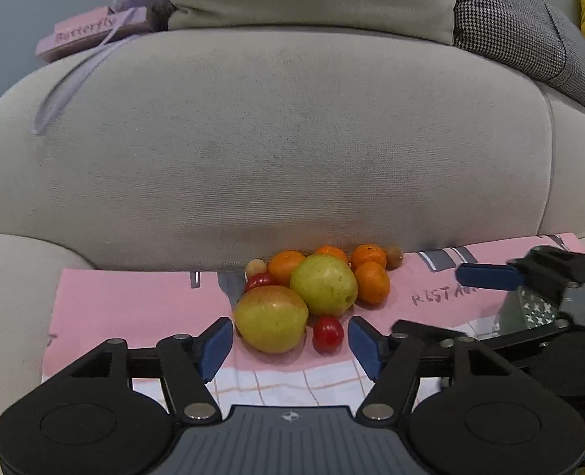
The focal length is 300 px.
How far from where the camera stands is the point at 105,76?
0.245 meters

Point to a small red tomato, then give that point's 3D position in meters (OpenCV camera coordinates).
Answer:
(328, 333), at (0.030, 0.081, 0.246)

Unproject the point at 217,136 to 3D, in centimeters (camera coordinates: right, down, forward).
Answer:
(-7.2, -9.9, 27.7)

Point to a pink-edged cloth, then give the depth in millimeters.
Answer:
(134, 300), 273 millimeters

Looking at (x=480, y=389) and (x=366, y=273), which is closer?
(x=480, y=389)

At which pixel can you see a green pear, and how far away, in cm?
[323,284], 26.2 cm

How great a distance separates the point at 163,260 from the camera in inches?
12.26

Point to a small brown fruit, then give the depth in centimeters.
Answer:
[393,258], 33.0 centimeters

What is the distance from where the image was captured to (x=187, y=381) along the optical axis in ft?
0.227

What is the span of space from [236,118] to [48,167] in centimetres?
22.3

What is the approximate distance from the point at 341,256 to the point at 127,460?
0.952ft

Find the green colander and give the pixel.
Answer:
(532, 316)

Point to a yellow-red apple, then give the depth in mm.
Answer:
(270, 325), 232 mm

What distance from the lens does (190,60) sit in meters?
0.257

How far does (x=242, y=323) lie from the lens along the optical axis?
0.239 m

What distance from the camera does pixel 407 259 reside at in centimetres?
34.4

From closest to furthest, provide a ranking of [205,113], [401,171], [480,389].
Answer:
[480,389], [205,113], [401,171]

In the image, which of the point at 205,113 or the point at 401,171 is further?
the point at 401,171

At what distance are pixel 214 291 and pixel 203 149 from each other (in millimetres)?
142

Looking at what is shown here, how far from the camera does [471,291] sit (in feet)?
0.978

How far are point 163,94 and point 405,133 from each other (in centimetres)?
25.7

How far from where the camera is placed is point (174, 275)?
1.002 ft

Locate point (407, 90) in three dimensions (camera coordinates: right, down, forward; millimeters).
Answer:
(127, -165, 291)
